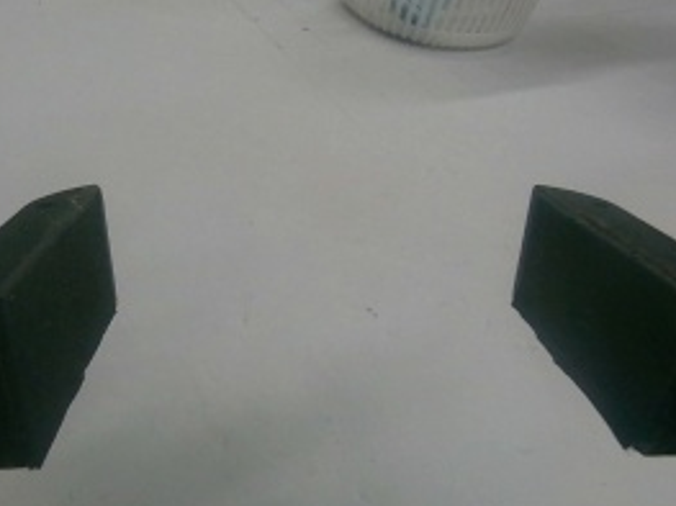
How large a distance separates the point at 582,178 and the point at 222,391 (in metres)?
0.211

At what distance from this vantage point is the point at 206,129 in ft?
0.789

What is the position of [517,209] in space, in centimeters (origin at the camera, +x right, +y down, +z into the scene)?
(7.8, -1.9, 25.2)

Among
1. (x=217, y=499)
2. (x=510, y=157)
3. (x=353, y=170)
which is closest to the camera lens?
(x=217, y=499)

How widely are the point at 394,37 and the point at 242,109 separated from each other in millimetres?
138

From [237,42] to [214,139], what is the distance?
93mm

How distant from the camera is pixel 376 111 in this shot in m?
0.283

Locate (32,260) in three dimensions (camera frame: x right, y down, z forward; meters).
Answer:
(-0.042, 0.001, 0.073)

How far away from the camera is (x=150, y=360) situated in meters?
0.157

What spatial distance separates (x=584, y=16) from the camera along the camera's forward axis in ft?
1.506

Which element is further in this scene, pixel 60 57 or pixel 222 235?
pixel 60 57

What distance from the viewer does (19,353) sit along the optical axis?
0.068 m

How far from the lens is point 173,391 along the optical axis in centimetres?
15.3

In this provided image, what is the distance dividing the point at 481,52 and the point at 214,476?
31.5 centimetres

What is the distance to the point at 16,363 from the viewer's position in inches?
2.65

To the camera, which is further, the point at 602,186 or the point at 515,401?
the point at 602,186

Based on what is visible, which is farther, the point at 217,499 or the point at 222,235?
the point at 222,235

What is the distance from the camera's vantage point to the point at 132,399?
0.485 feet

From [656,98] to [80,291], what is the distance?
39.0 cm

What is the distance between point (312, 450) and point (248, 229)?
0.086m

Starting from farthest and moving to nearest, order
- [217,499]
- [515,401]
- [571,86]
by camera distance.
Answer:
[571,86], [515,401], [217,499]

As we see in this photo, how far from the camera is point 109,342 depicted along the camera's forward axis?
15.8 cm

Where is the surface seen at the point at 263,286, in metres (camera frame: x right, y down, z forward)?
(-0.026, 0.011, 0.187)
